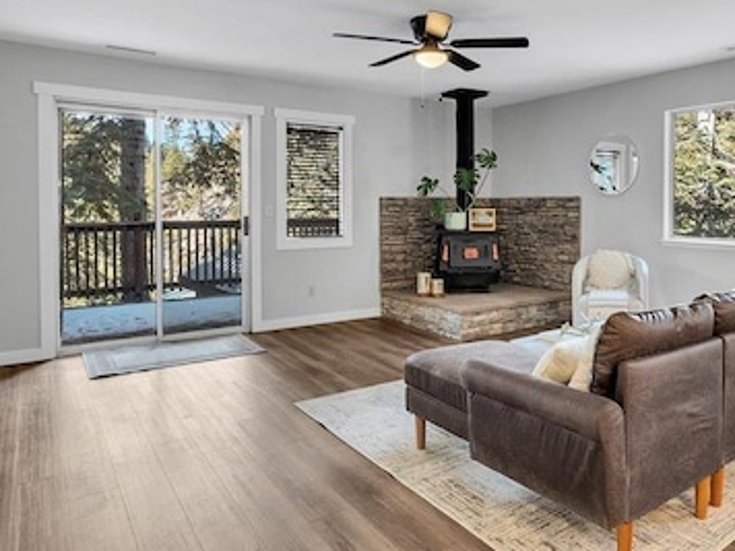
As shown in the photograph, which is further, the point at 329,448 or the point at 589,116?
the point at 589,116

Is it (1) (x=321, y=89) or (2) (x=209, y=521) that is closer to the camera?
(2) (x=209, y=521)

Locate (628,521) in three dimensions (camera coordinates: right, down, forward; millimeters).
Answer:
(891, 829, 1917)

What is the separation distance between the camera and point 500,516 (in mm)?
2416

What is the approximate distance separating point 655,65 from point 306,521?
15.0 ft

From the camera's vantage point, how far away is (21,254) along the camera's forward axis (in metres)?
5.27

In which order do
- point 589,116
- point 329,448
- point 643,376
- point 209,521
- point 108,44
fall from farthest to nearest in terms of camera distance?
point 589,116 → point 108,44 → point 329,448 → point 209,521 → point 643,376

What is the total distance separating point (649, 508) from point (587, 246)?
4.47 m

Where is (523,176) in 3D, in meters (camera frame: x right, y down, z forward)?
(1.95, -1.23, 6.88)

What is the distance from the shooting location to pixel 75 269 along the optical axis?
6333 mm

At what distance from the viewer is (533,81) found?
18.3 feet

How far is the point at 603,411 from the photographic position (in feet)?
6.09

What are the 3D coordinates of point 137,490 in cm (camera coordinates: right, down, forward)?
(-98, 94, 298)

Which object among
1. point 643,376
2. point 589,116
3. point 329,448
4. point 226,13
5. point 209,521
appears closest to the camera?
point 643,376

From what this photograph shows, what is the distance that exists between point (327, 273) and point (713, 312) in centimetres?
466

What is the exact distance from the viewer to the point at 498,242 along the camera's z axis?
6.80 m

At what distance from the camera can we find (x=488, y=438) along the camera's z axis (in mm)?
2379

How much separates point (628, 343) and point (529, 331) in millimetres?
3901

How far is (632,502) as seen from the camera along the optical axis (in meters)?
1.91

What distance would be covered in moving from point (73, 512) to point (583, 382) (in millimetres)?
2184

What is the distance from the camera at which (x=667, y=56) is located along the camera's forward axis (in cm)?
441

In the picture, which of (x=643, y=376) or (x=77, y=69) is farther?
(x=77, y=69)

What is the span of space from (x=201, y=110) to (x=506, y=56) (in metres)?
2.93
